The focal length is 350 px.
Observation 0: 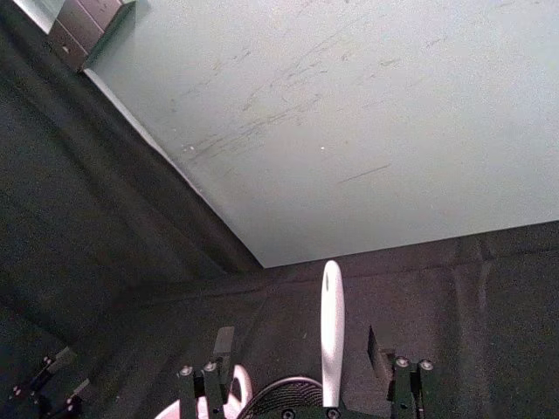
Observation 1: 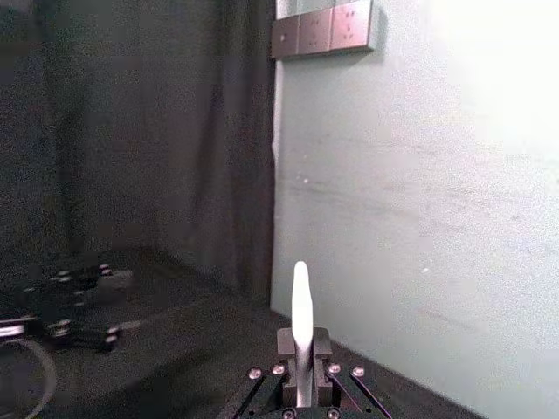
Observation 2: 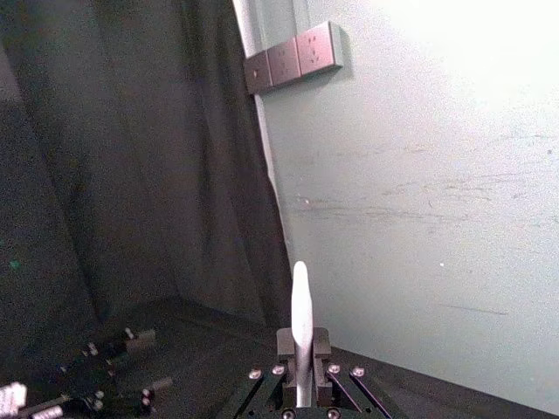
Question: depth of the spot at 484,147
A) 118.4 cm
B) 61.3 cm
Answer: B) 61.3 cm

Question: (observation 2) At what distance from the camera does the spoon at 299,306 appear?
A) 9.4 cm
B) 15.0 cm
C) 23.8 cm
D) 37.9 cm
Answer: B) 15.0 cm

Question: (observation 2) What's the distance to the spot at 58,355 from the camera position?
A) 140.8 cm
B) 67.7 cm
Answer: B) 67.7 cm

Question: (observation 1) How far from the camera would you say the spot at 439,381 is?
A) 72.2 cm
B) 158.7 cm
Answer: A) 72.2 cm

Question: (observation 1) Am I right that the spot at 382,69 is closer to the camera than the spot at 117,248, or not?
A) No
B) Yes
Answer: B) Yes

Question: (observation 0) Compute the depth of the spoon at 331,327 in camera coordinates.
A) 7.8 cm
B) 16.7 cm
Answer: B) 16.7 cm

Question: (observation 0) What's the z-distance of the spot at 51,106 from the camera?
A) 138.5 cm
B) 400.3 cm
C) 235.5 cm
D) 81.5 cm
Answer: D) 81.5 cm

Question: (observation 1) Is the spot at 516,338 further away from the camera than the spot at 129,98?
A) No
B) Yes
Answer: A) No

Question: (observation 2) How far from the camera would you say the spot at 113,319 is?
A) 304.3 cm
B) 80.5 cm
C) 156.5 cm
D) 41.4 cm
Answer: B) 80.5 cm

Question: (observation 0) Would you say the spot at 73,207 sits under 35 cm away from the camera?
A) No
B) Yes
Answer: A) No

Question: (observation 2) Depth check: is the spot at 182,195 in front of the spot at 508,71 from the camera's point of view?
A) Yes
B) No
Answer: B) No

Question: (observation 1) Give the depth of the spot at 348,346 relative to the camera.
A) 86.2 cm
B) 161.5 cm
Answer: A) 86.2 cm

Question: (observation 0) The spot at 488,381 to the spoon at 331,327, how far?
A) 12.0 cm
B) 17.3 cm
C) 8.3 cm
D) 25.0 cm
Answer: B) 17.3 cm

